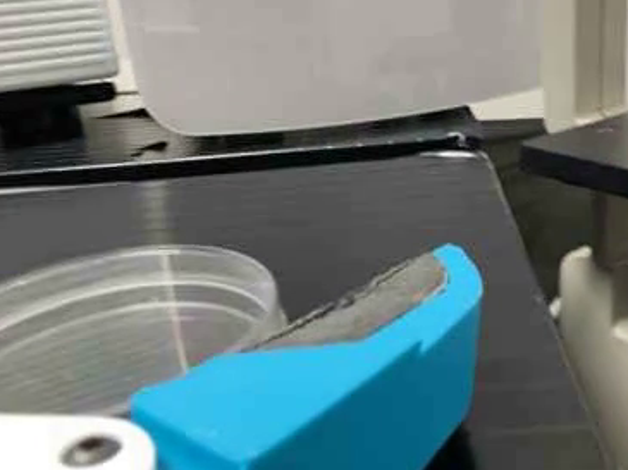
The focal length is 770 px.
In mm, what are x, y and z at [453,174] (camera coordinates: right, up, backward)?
(62, 27, -342)

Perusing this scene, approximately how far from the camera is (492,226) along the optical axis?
0.896 ft

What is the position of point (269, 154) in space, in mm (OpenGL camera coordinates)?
(-25, 45, -434)

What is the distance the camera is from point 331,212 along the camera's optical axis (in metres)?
0.316

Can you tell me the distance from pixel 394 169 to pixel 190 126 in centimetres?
15.2

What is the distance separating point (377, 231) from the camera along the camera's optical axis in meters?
0.286

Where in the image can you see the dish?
(88, 331)

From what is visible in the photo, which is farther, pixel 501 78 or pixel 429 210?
pixel 501 78

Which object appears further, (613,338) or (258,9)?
(258,9)

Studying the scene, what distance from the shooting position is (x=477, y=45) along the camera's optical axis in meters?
0.441

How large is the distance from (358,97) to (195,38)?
0.327 feet

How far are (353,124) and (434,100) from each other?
0.050 meters

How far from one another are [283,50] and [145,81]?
83 millimetres

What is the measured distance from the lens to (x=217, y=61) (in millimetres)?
449

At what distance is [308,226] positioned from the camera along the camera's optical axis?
0.303 m

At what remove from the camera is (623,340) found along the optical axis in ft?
1.019

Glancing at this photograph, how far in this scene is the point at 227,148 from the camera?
0.462m

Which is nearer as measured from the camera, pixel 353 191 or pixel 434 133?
pixel 353 191
